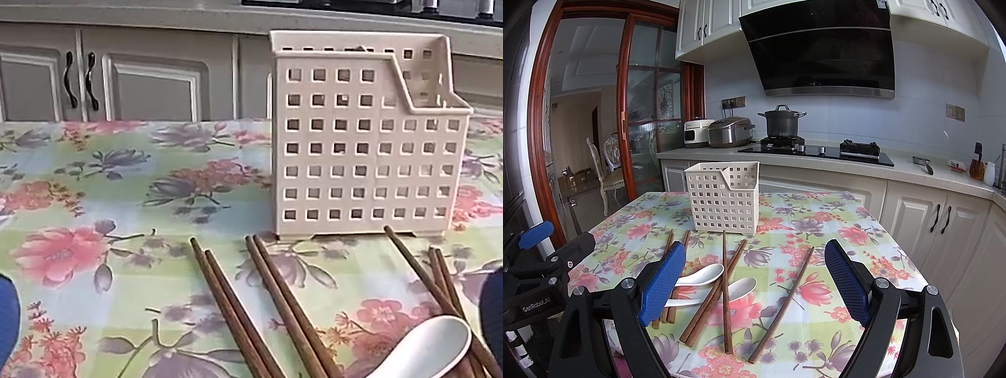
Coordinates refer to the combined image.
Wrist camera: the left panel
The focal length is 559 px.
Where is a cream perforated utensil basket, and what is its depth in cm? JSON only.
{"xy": [367, 144], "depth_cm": 39.8}
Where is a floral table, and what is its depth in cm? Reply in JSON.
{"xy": [73, 276], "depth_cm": 37.2}
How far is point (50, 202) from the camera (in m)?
0.481
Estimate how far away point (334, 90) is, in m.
0.382
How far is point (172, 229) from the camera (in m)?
0.439
